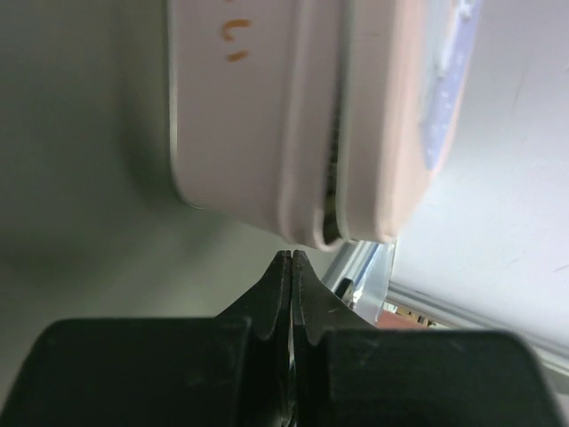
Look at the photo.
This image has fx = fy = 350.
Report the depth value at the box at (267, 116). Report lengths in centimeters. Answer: Maybe 9 centimeters.
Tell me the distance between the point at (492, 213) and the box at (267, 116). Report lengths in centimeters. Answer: 49 centimeters
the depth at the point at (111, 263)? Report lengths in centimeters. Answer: Estimated at 11 centimeters.
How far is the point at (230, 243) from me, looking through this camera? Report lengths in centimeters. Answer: 16 centimeters or so.
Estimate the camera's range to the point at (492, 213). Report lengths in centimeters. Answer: I'd say 48 centimeters.
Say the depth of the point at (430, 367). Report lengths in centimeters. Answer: 3 centimeters from the camera.
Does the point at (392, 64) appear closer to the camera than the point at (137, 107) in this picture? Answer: yes
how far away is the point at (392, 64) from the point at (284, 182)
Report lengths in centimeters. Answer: About 4 centimeters.
